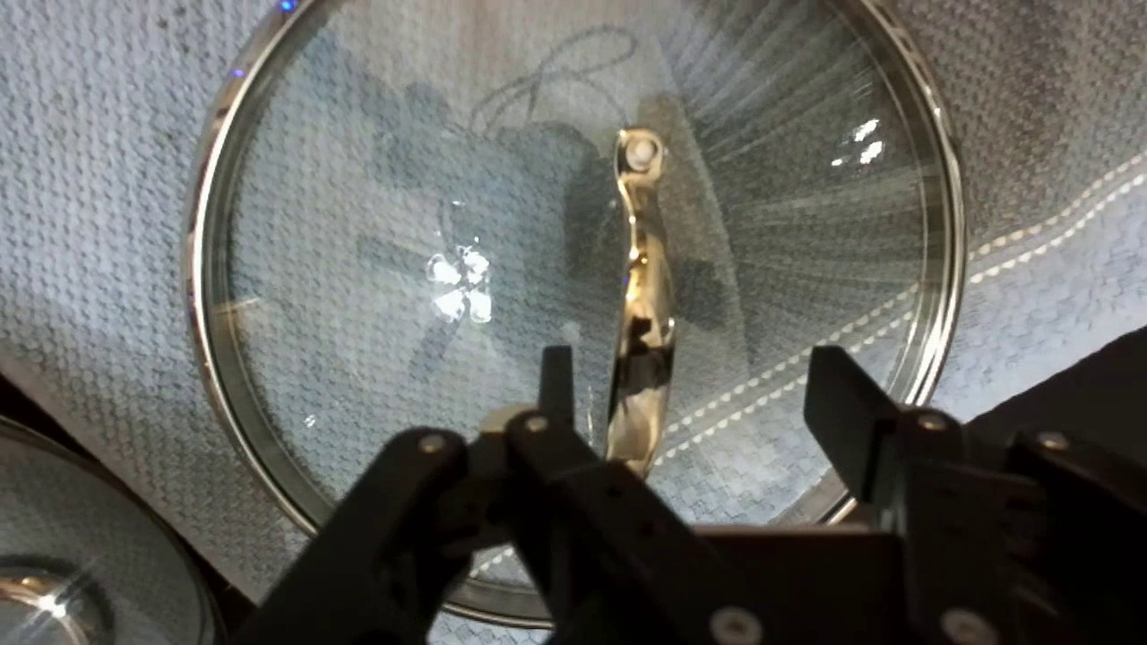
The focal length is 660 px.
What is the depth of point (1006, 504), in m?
0.114
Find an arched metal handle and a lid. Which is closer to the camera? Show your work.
Arched metal handle: pixel (642, 359), depth ≈ 17.4 cm
Lid: pixel (408, 236), depth ≈ 21.0 cm
Compare the depths: 17.4 < 21.0
Answer: arched metal handle
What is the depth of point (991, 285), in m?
0.241
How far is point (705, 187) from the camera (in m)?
0.217
